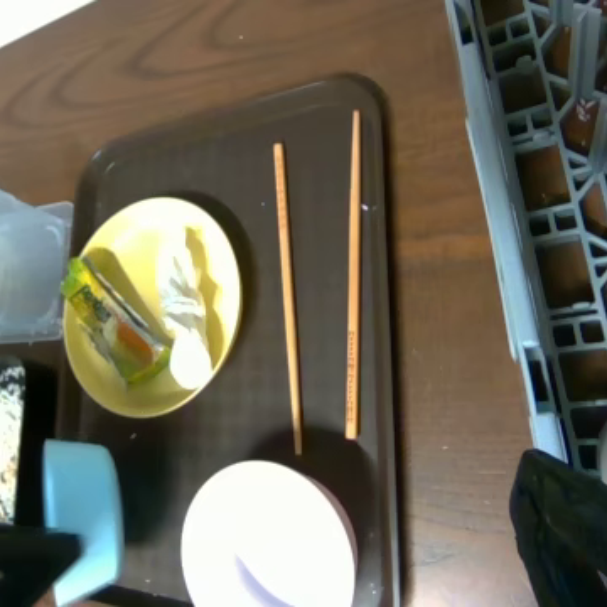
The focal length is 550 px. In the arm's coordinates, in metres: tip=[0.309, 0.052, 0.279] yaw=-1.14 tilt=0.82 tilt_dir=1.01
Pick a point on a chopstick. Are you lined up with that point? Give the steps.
Chopstick: at (279, 149)
Spot straight below the gripper: (468, 449)
Offset right in the image ≈ -0.120 m
Offset up in the image ≈ 0.228 m
Image right, in the arm's axes = (cos(yaw), sin(yaw)) = (cos(-1.14), sin(-1.14)) = (0.418, -0.909)
Image up, in the arm's axes = (-sin(yaw), cos(yaw)) = (0.909, 0.418)
Move = offset right × image right + offset up × image up = -0.120 × (0.418, -0.909) + 0.228 × (0.909, 0.418) = (0.157, 0.204) m
New position = tip + move = (0.309, 0.052) + (0.157, 0.204) = (0.466, 0.256) m
Distance to move = √(0.157² + 0.204²) = 0.257 m
Lined up (within 0.02 m)? 0.257 ≥ 0.02, so no
